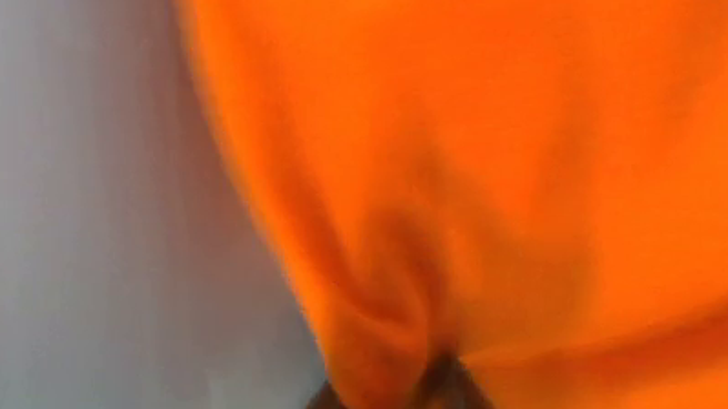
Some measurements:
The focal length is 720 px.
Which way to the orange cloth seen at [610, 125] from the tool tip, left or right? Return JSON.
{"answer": "right"}
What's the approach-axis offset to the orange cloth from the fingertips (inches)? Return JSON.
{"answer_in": 1.1}
